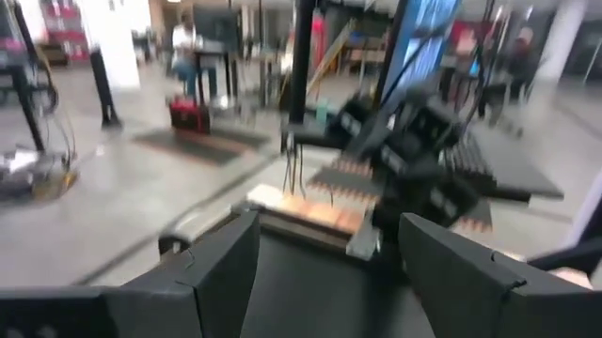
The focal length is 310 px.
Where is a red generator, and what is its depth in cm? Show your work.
Location: (191, 120)
Endpoints: (186, 130), (192, 98)
Apparent size = √((192 − 186)² + (130 − 98)²) = 33 px
Real size ≈ 38.1 cm
Distance = focal length × real size / apparent size = 310 × 38.1 / 33 = 357.9 cm
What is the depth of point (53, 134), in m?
3.289
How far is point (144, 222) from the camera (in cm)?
209.9
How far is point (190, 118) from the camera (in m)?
3.562
